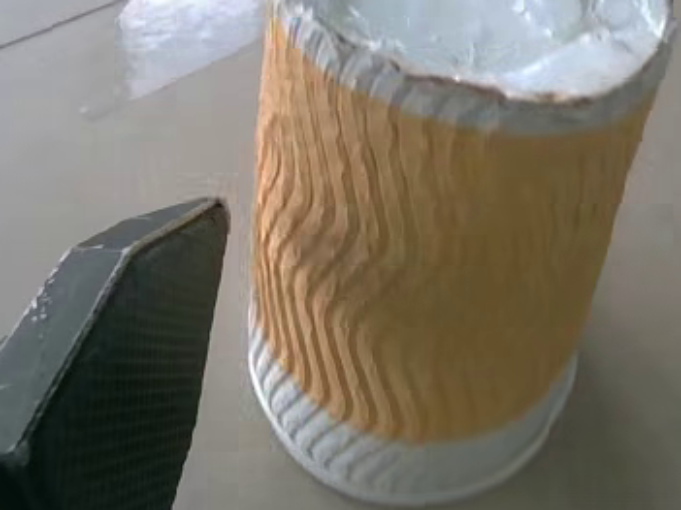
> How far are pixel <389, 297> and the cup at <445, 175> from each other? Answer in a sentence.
It's about 2.2 cm.
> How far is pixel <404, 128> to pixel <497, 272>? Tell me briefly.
Looks like 2.5 cm.
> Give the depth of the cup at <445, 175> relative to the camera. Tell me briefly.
Close to 9.0 cm.
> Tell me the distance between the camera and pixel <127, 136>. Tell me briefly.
17.4 cm from the camera.
